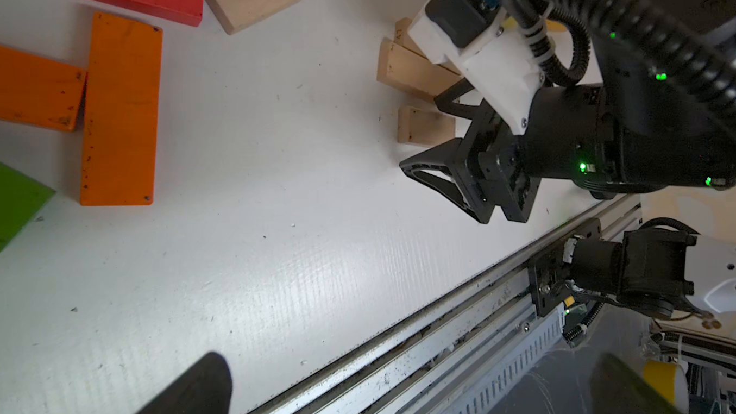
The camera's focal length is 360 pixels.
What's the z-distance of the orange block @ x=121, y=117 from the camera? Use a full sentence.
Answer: The camera is separated from the orange block @ x=121, y=117 by 179 millimetres.
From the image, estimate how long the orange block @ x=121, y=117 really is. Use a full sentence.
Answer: Measured along its longest side, the orange block @ x=121, y=117 is about 87 millimetres.
